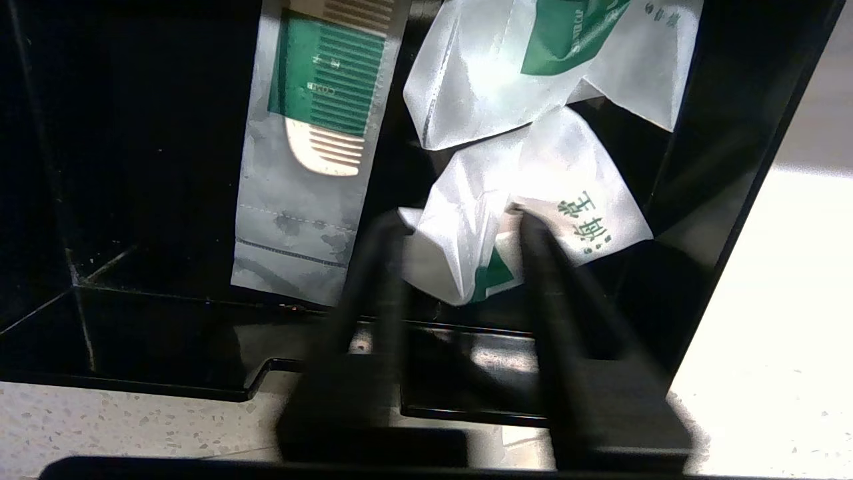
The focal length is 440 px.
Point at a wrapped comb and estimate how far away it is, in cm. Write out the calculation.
Location: (313, 134)
Edge pixels: (246, 126), (373, 154)
Apparent size = sqrt((373 - 246)**2 + (154 - 126)**2) = 130 px
Real size ~ 4.0 cm
Depth = focal length * real size / apparent size = 440 * 4.0 / 130 = 13.5 cm
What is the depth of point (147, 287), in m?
0.157
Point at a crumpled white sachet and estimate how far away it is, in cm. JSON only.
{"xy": [453, 247], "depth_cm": 11.4}
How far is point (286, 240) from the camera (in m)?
0.148
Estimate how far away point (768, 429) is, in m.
0.198
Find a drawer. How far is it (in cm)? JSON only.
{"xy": [706, 134], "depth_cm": 11.9}
